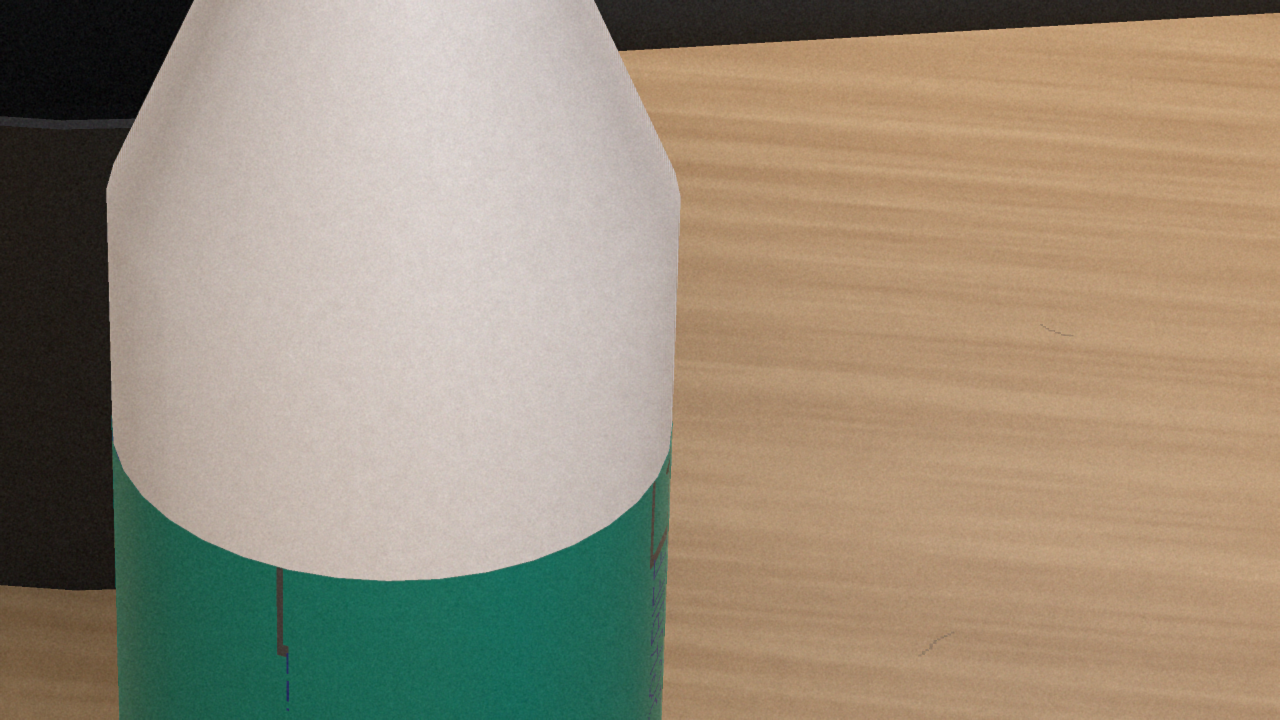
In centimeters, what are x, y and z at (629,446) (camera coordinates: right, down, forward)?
(-0.1, 1.1, 75.7)

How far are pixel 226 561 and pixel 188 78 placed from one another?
6.5cm

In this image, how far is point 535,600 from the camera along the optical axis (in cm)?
75.5

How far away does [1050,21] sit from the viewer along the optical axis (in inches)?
39.12

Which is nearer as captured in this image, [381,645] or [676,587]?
[381,645]

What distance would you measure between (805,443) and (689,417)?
0.023m

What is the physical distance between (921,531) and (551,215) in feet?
0.998

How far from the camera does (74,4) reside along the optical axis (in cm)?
112.4

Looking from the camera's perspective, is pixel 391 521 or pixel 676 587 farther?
pixel 676 587

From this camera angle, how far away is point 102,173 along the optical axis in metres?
0.955

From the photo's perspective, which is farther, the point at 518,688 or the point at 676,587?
the point at 676,587

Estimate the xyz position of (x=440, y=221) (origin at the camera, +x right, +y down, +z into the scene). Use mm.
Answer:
(-25, -18, 726)

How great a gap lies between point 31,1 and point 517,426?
0.404 metres

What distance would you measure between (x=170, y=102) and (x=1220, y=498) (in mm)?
344

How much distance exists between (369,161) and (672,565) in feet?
0.984

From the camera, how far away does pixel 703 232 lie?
1110mm

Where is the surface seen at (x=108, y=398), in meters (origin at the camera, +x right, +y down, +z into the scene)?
(-0.091, 0.007, 0.981)

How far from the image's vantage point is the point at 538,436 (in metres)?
0.741

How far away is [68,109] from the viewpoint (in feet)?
3.722

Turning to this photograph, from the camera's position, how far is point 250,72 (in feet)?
2.389

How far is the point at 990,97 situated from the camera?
1157 mm
